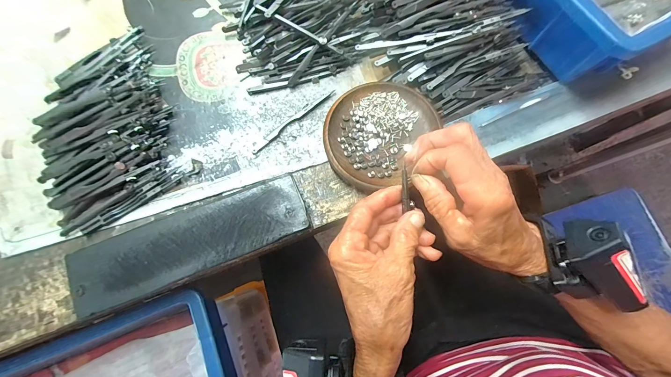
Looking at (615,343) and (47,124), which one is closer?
(615,343)

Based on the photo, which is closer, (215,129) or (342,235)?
(342,235)

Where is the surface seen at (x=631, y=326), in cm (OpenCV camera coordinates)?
(23.1, 10.8, 22.6)

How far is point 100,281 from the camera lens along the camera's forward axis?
9.79 inches

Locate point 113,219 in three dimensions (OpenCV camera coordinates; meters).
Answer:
(-0.207, 0.029, 0.269)

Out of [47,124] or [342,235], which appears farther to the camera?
[47,124]

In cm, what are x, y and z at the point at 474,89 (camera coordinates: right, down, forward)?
(14.1, -10.1, 29.3)

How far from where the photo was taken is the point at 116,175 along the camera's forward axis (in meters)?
0.270

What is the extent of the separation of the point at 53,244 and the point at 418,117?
36.8cm

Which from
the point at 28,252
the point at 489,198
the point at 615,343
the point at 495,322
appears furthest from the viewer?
the point at 495,322

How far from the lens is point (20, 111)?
30.0 centimetres

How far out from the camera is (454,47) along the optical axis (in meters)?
0.284

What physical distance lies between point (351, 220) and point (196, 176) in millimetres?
171

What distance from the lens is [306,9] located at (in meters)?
0.294

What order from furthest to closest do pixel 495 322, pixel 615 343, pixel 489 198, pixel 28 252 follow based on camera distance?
1. pixel 495 322
2. pixel 28 252
3. pixel 615 343
4. pixel 489 198

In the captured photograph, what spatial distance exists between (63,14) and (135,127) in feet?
0.677

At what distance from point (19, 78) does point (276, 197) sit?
31.8 centimetres

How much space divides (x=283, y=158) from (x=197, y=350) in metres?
0.208

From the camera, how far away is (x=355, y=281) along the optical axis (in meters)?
0.196

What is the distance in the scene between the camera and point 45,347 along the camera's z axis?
11.97 inches

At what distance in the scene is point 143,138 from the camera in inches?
10.66

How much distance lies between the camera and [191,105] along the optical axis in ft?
1.013

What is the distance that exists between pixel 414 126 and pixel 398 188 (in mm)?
93
